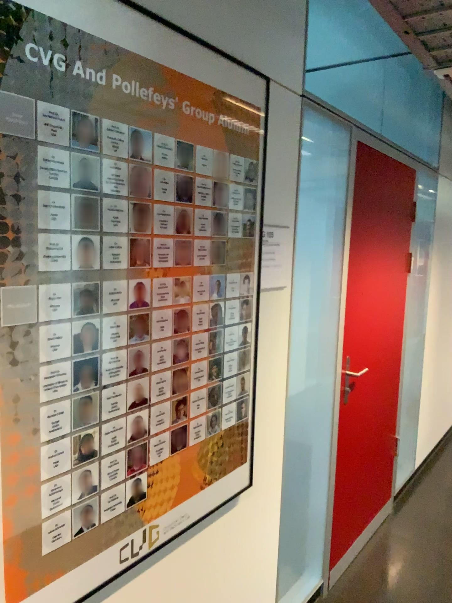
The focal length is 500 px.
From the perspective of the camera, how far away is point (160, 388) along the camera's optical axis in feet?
4.14

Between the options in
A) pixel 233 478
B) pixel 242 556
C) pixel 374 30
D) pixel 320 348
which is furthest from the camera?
pixel 374 30

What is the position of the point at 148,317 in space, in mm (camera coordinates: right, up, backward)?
(-183, -55, -1203)

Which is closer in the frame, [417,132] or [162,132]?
[162,132]

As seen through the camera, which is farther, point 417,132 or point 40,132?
point 417,132

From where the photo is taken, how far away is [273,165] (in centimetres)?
164

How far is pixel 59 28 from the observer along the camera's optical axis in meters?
0.93

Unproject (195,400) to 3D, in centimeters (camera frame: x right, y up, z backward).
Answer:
(-8, -29, -138)

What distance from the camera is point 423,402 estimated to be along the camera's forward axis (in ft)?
11.9

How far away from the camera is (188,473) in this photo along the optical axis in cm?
139

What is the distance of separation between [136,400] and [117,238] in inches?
15.3

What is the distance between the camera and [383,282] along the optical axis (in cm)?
270

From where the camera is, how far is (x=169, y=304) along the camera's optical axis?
126 centimetres

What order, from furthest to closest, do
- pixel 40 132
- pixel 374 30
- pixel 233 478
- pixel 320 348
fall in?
pixel 374 30, pixel 320 348, pixel 233 478, pixel 40 132

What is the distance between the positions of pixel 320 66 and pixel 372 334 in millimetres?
2246

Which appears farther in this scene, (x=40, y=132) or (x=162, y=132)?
(x=162, y=132)

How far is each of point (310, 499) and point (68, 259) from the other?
5.90ft

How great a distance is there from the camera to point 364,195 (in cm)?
237

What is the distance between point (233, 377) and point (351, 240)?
1049mm

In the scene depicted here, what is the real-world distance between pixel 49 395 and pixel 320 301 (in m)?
1.33

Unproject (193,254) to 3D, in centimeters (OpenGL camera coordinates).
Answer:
(-8, 11, -132)

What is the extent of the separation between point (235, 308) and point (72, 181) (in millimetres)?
668

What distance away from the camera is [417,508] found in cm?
318
